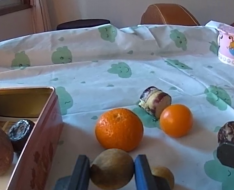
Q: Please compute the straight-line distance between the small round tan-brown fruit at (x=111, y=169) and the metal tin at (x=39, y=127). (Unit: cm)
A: It comes to 8.1 cm.
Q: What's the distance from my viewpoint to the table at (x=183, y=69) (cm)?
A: 38.2 cm.
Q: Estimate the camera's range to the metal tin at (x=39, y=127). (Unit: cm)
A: The depth is 15.9 cm.
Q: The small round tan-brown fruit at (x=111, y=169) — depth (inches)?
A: Approximately 4.4 in.
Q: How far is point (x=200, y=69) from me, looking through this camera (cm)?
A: Approximately 39.3 cm.
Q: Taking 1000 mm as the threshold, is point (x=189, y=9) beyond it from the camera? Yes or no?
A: yes
